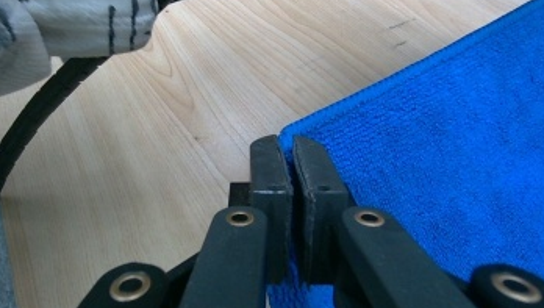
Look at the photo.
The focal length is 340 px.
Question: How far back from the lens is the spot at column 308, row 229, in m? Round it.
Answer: 0.08 m.

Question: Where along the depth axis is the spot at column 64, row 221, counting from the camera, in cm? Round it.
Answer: That's 19 cm.

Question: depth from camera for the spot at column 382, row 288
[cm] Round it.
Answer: Around 5 cm.

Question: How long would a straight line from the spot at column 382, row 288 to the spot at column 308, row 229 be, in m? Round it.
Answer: I'd say 0.03 m.

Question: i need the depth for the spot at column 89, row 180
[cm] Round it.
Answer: Maybe 20 cm.

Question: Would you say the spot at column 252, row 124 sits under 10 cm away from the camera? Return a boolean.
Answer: False

